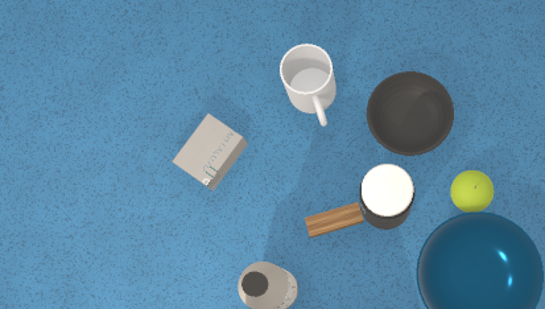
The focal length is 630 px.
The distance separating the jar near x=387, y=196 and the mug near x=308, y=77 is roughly twenty-seven centimetres.
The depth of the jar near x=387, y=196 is eighty centimetres.
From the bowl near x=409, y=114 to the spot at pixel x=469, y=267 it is twenty-five centimetres.
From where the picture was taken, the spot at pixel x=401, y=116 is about ninety-five centimetres away.
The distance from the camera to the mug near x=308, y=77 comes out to ninety-nine centimetres.
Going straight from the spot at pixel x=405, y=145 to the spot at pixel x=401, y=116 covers five centimetres.
